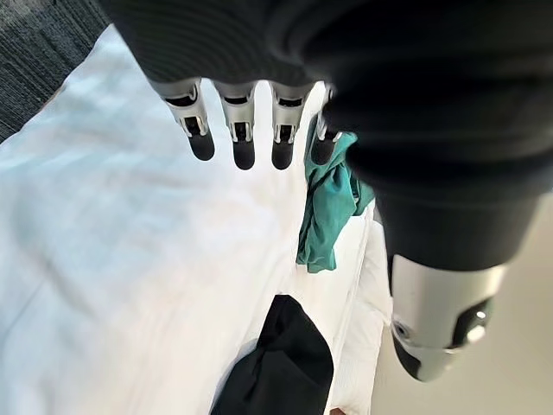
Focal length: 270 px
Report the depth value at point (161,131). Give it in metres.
0.231

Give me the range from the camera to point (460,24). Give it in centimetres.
4.0

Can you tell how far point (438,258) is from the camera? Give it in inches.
2.4

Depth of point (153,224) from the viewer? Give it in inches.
8.3

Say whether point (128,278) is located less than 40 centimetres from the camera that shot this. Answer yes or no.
yes

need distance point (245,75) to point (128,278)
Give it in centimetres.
17.3

